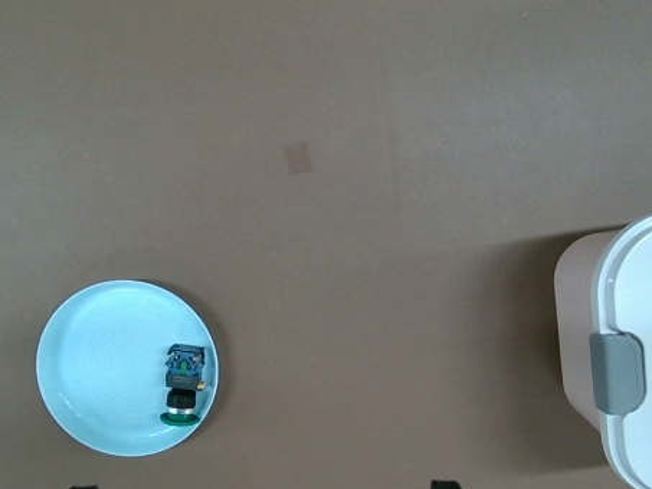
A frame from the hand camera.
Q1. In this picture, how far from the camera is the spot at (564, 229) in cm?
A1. 57.8 cm

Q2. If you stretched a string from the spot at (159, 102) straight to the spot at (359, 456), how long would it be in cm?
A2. 41.9 cm

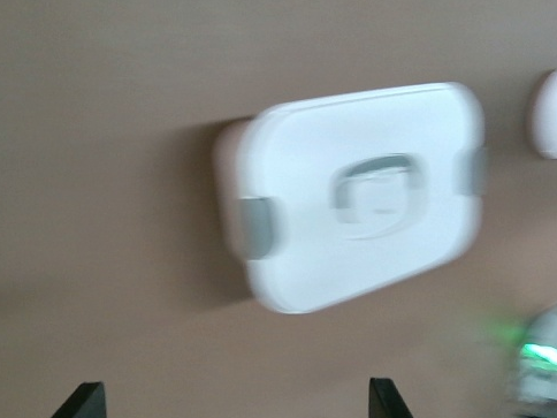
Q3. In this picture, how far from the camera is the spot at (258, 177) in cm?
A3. 44.1 cm

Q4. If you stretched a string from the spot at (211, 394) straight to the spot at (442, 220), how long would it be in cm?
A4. 40.9 cm

